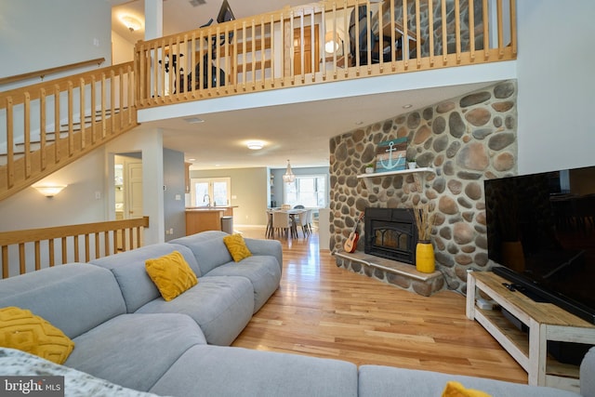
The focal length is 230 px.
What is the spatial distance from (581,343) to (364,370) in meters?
1.44

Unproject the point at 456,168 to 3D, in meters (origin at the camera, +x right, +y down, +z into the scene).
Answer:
(1.86, -0.35, 2.75)

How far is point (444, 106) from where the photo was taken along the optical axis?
280 cm

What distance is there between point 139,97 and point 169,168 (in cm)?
206

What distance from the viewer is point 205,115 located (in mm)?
3182

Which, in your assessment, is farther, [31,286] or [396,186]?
[396,186]

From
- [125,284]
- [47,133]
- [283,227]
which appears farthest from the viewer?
[283,227]

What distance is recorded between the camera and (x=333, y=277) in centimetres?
340

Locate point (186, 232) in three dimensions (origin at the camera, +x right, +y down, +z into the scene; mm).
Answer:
(-2754, 853, 5793)

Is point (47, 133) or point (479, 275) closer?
point (479, 275)

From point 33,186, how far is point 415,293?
5073mm

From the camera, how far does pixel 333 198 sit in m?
4.55

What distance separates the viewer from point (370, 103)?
284cm

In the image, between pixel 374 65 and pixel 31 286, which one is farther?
pixel 374 65

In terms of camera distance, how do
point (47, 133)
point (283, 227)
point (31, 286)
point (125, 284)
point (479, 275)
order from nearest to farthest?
1. point (31, 286)
2. point (125, 284)
3. point (479, 275)
4. point (47, 133)
5. point (283, 227)

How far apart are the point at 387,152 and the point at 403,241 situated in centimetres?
129

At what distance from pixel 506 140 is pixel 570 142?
2.17ft

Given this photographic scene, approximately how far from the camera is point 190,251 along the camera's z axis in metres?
2.36

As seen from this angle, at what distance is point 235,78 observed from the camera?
2.97m

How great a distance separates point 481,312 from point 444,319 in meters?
0.30

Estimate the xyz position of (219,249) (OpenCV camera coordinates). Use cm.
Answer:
(-92, 61, 277)

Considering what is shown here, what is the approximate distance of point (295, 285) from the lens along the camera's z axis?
3090mm

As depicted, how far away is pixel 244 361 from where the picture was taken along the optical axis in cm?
104
